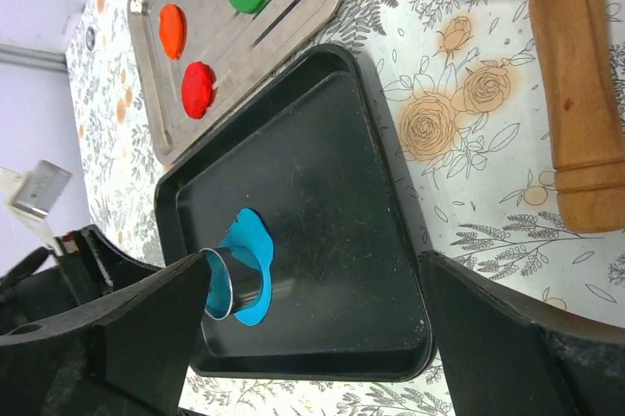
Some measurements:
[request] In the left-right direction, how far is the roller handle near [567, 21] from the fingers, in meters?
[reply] 0.118 meters to the right
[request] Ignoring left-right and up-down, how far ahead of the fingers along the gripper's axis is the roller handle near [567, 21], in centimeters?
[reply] 9.5 centimeters
